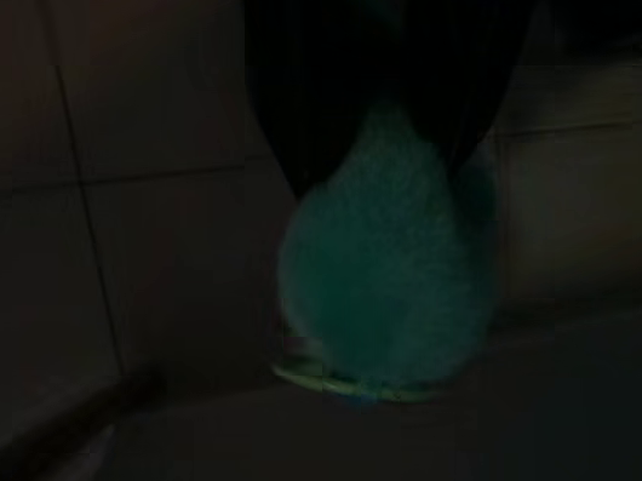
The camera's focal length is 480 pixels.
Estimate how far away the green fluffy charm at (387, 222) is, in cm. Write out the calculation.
Real span ~ 5.5 cm
Edges: (387, 98), (387, 398)
Span in the image = 398 - 98 = 300 px
Distance = focal length * real span / span in the image = 480 * 5.5 / 300 = 8.8 cm
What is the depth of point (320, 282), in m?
0.087
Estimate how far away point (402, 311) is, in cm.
8.5
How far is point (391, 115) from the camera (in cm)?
7.8
